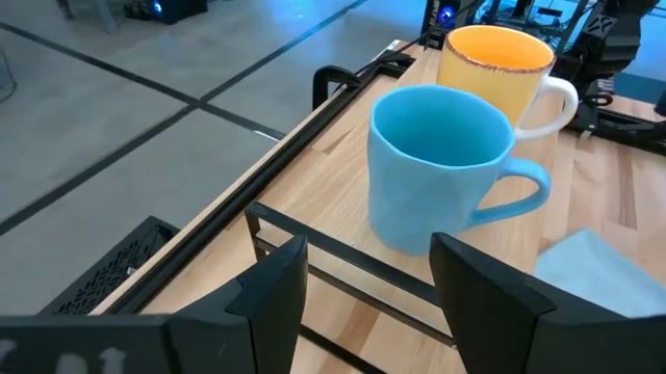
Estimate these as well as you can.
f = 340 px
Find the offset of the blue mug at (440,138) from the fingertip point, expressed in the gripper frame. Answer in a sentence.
I'd say 6.5 centimetres right, 0.7 centimetres up and 14.7 centimetres forward.
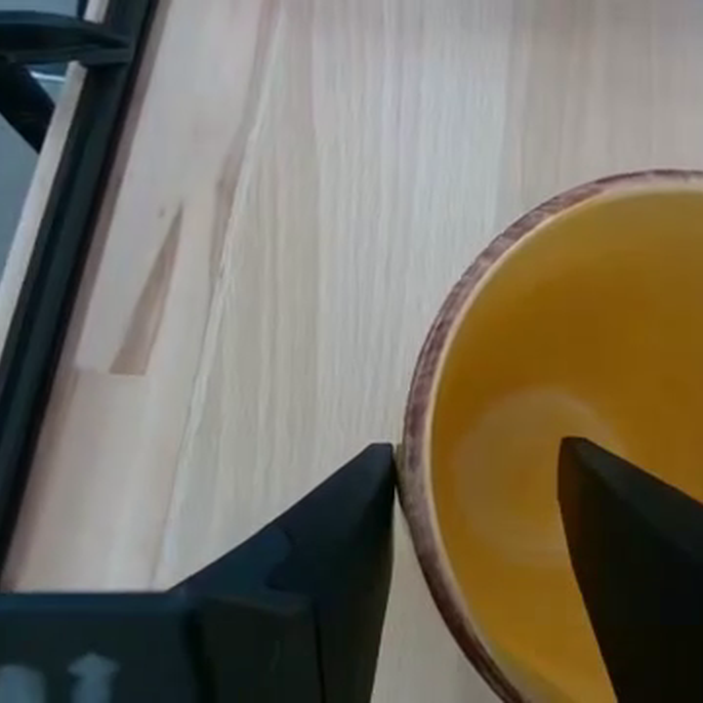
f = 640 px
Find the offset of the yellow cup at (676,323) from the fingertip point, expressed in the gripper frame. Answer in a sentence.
I'd say 4.2 centimetres right, 1.8 centimetres up and 2.6 centimetres forward.
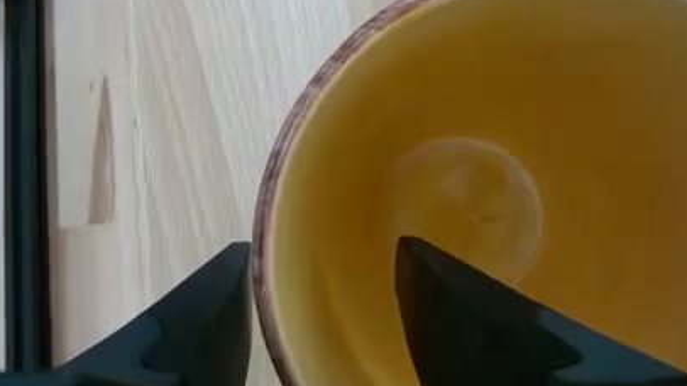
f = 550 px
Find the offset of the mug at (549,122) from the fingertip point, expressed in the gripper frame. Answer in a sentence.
I'd say 4.8 centimetres right, 2.5 centimetres up and 1.5 centimetres forward.
